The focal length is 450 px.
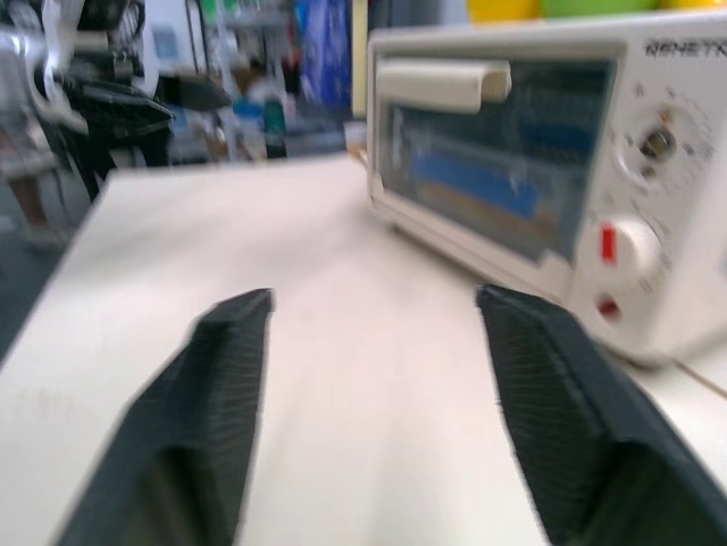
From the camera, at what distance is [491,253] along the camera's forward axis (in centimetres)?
35.2

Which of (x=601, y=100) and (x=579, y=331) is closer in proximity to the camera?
(x=579, y=331)

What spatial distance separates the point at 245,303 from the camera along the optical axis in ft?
0.288

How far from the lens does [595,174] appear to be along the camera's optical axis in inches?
10.66

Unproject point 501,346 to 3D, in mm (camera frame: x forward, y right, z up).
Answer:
(87, 28, -14)

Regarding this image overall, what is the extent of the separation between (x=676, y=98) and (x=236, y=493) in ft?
0.870

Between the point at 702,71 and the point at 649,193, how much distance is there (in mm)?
62

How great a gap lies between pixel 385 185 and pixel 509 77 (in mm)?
187

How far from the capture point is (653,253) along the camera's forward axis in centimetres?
24.4

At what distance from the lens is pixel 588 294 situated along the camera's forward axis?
286mm

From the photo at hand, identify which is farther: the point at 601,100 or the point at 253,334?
the point at 601,100

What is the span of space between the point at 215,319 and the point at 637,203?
257 millimetres

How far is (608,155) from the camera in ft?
0.858

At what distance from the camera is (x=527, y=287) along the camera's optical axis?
12.81 inches

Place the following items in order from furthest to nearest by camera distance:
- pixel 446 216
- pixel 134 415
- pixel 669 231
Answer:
pixel 446 216, pixel 669 231, pixel 134 415

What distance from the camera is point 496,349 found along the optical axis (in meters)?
0.089

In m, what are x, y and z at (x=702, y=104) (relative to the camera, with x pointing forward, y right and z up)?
(0.215, 0.166, 0.081)

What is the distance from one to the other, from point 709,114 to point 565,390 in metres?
0.225

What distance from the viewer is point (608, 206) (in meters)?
0.268

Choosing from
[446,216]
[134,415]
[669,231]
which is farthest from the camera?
[446,216]

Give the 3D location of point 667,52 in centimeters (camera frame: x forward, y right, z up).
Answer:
(22.2, 15.5, 10.9)

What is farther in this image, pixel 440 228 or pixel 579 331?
pixel 440 228

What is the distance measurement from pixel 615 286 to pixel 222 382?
26.7 centimetres
